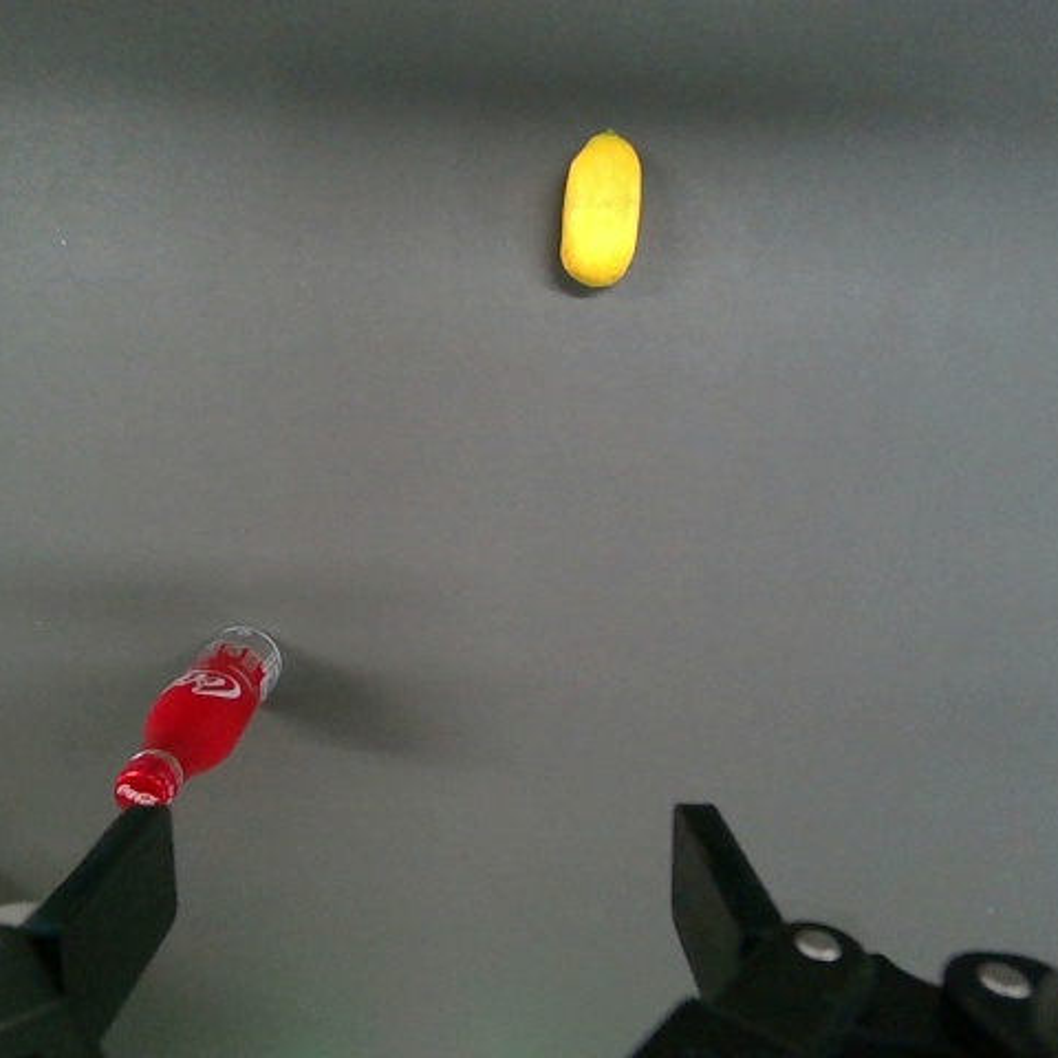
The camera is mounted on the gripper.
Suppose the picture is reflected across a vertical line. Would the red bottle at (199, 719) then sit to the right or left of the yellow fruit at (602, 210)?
right
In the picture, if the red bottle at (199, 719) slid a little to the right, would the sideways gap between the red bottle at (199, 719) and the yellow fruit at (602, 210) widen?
no
